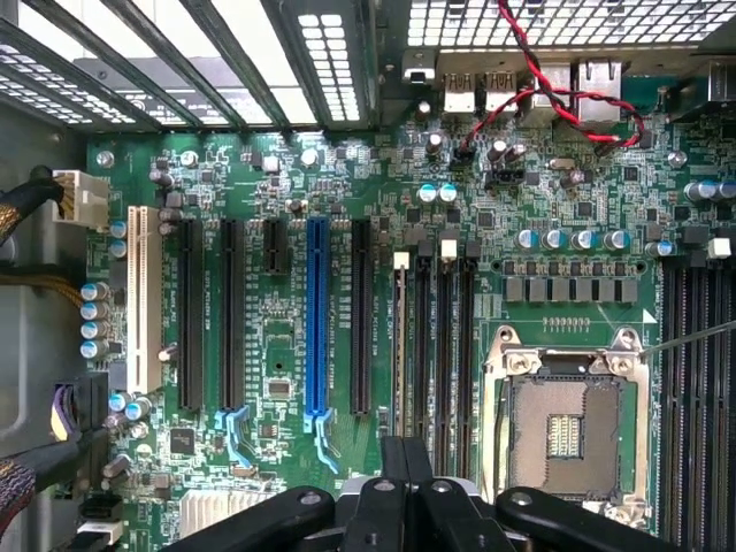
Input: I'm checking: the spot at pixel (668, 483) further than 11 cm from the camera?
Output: Yes.
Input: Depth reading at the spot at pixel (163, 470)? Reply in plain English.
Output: Somewhere near 22.0 cm.
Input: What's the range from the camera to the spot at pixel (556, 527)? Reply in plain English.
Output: Roughly 8.5 cm.
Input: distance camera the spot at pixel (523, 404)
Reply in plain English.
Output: Somewhere near 21.1 cm.
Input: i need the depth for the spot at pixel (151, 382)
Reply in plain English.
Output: 20.8 cm, roughly.
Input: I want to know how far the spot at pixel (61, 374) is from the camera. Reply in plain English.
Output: 21.1 cm, roughly.
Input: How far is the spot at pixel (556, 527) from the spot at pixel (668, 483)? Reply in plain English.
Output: approx 16.6 cm
